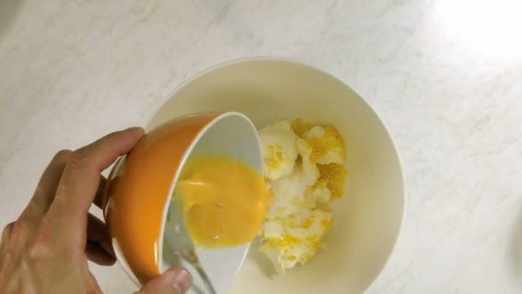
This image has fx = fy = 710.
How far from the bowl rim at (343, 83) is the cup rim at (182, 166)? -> 18.6 cm
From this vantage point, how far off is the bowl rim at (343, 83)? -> 61.8 cm
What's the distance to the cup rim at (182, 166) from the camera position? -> 50.1 cm
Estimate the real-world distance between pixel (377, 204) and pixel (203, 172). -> 16.6 cm
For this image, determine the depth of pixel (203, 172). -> 60.3 cm
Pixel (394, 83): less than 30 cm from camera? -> no
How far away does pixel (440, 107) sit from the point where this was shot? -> 71.0 cm
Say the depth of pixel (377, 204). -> 65.1 cm
